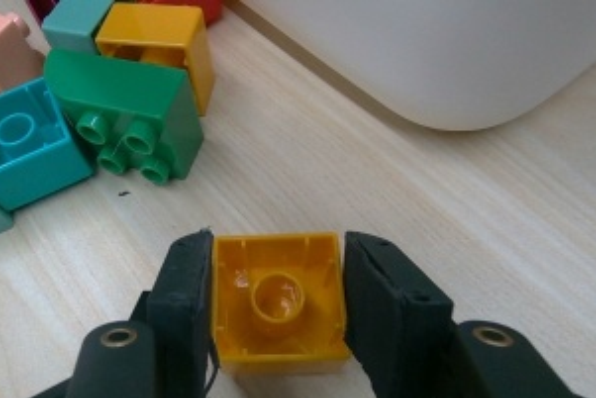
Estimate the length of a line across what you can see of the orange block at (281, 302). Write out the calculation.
Actual size ≈ 2.9 cm
Endpoints: (281, 236), (281, 371)
Size in pixels = 371 − 236 = 135 px
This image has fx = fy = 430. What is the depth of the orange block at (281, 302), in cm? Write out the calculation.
Distance = focal length × actual size ÷ size in pixels = 430 × 2.9 ÷ 135 = 9.2 cm
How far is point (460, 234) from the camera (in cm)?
13.0
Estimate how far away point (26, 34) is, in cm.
15.6
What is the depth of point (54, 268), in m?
0.14
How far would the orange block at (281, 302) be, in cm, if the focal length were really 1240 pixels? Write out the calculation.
Distance = focal length × actual size ÷ size in pixels = 1240 × 2.9 ÷ 135 = 26.6 cm
